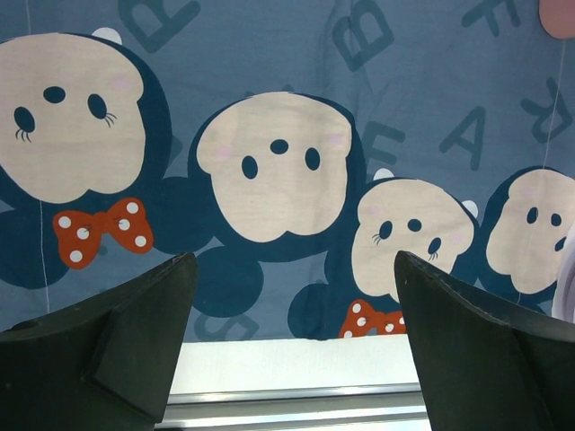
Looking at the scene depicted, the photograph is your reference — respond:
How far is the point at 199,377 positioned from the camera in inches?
13.70

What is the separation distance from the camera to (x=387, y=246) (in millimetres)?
355

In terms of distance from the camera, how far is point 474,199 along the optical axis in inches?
14.25

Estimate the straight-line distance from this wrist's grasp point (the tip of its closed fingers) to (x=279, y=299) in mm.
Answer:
205

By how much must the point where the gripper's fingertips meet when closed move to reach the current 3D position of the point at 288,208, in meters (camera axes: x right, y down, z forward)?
(-0.004, -0.026, 0.177)

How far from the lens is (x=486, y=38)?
32.9 centimetres

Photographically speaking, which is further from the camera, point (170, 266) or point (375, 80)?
point (375, 80)

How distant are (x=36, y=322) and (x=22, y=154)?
26.5 centimetres

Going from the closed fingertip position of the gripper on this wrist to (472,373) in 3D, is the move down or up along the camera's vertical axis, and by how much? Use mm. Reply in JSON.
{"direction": "down", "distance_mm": 19}

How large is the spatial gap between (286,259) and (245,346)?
3.83 inches

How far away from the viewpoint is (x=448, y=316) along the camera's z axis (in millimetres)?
96

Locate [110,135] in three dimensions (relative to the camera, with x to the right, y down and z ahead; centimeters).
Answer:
(-14.9, -6.6, 28.6)

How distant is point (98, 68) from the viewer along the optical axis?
27.4 centimetres

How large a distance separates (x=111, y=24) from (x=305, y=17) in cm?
15.5

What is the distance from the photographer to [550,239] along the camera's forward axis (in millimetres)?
388

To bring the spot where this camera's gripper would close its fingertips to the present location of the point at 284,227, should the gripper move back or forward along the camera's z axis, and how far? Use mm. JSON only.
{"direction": "forward", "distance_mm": 180}

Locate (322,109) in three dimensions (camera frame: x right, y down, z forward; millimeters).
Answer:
(27, -94, 312)

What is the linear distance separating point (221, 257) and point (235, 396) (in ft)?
0.50

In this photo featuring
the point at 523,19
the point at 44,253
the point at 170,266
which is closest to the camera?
the point at 170,266

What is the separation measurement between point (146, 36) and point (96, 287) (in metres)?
0.22

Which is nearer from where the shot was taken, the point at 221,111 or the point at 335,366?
the point at 221,111

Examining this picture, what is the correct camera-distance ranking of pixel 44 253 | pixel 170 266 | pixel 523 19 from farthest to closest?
pixel 523 19
pixel 44 253
pixel 170 266

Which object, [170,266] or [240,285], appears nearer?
[170,266]

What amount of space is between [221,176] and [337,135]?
111mm

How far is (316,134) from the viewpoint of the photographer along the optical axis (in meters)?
0.32

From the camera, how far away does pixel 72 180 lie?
0.29 m

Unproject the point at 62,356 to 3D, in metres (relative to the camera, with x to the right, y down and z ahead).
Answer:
(-0.043, 0.026, 0.065)
